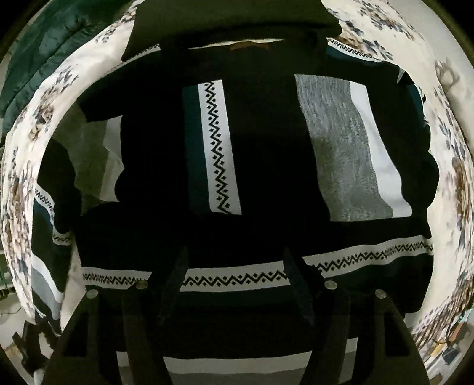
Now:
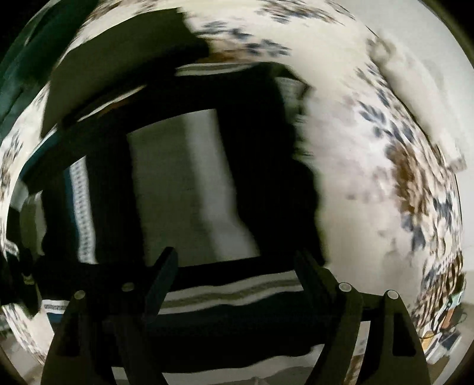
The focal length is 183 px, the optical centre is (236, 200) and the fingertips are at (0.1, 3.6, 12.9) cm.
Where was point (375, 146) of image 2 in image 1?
[447, 155]
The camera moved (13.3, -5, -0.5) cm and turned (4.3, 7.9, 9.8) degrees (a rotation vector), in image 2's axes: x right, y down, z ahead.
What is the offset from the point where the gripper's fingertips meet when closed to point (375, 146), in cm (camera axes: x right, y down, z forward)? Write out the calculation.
Same point in image 1: (447, 155)
Lens distortion: too large to triangulate
Depth ≈ 20.7 cm
Right of the camera ≈ 21.1 cm
Down from the camera ≈ -8.2 cm
From the fingertips = (right, down, depth) - fingertips = (21.1, -8.2, 20.7) - (0.1, 3.6, 12.9) = (21.0, -11.8, 7.8) cm
Between the fingers? no
